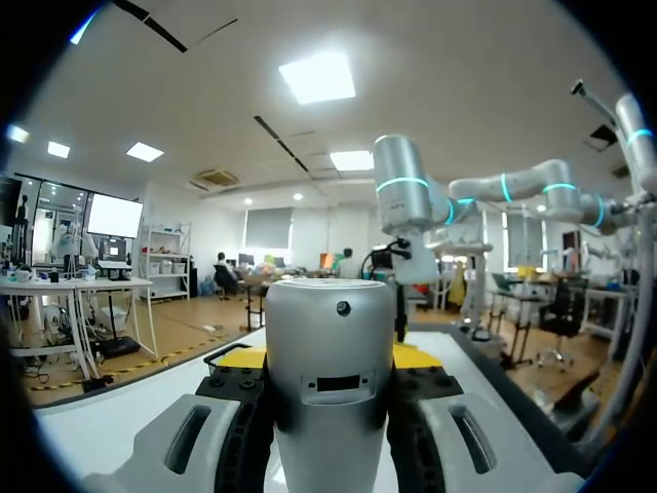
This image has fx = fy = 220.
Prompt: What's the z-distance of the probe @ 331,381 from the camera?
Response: 0.07 m

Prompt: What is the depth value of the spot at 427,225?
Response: 0.35 m

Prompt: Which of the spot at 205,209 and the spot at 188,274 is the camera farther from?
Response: the spot at 205,209

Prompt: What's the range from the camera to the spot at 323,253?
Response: 4.90 m

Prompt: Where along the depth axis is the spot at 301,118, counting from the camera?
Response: 2.20 m

